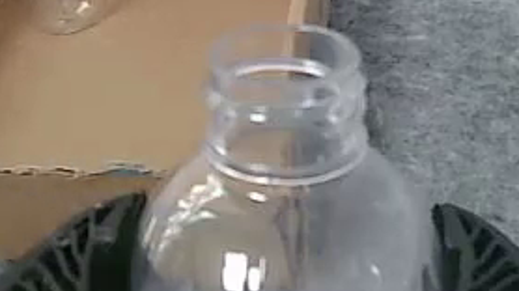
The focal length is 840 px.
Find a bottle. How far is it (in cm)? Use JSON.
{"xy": [290, 282], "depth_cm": 10.9}
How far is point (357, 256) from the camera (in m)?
0.11
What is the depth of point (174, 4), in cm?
34.9
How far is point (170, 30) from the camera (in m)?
0.34
